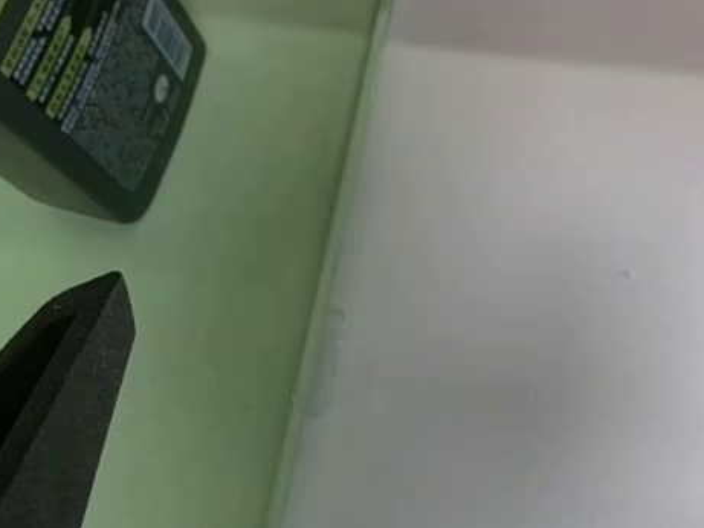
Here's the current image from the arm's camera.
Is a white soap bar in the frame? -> No
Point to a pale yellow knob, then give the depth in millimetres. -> This photo doesn't show any pale yellow knob.
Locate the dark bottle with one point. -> (48, 35)
